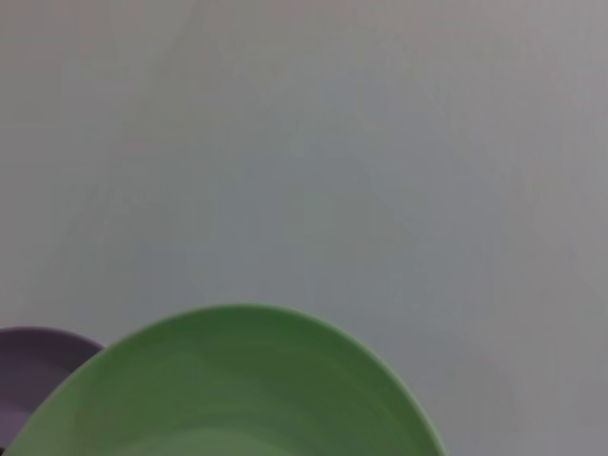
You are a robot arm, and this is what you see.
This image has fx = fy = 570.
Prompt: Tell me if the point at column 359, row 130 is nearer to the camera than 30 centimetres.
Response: No

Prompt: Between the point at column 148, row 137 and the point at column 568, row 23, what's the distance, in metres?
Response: 0.475 metres

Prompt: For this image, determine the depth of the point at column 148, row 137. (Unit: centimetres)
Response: 64.3 centimetres

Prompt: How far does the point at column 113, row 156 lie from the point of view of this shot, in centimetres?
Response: 63.9 centimetres

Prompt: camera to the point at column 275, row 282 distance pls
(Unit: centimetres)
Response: 58.0 centimetres

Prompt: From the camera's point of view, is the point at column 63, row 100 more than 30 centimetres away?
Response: Yes

